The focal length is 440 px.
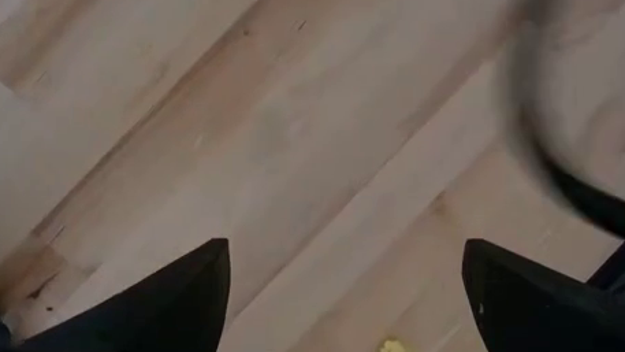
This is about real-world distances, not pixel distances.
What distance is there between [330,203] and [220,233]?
78mm

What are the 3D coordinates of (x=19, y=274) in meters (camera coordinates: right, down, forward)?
(-0.189, 0.064, 0.282)

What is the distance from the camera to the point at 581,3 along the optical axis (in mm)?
324

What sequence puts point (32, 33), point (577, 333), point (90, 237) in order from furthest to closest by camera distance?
point (90, 237)
point (32, 33)
point (577, 333)

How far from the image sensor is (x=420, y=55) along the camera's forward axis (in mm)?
308

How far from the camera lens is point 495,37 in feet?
1.036

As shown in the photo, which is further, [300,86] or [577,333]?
[300,86]

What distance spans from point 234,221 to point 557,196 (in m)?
0.248

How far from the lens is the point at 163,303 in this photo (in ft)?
0.230

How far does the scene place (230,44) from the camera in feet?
0.934

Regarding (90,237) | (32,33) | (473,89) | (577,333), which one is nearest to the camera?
(577,333)

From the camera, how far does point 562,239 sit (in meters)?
0.351

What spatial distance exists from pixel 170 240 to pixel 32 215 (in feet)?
0.283

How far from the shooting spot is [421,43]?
1.007ft

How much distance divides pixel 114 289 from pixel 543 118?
33.1cm

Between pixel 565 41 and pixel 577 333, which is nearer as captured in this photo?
pixel 577 333

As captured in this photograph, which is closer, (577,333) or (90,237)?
(577,333)

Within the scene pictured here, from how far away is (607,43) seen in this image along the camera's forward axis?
33.2cm

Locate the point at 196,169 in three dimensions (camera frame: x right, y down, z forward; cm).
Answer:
(-7.7, -0.4, 29.2)

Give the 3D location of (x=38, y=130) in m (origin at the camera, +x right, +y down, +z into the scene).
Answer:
(-0.169, -0.028, 0.272)

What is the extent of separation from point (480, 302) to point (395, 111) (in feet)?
0.744

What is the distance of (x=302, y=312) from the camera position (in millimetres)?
321

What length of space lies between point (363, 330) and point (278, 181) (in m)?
0.132
